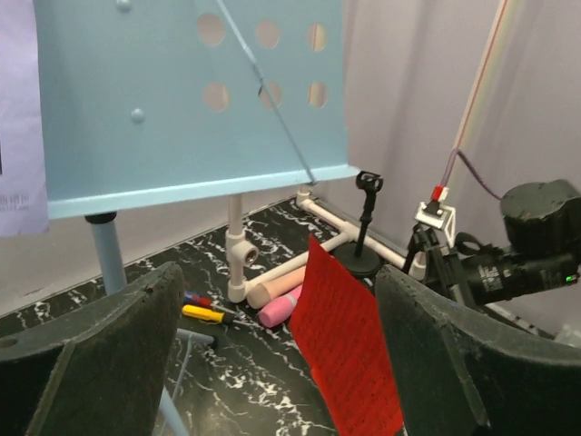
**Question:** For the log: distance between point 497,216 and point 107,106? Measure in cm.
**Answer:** 81.4 centimetres

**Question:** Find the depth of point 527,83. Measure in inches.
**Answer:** 28.0 inches

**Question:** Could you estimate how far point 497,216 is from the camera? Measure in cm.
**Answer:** 83.2 centimetres

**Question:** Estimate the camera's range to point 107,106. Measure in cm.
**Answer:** 23.2 centimetres

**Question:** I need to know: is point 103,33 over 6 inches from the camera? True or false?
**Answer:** true

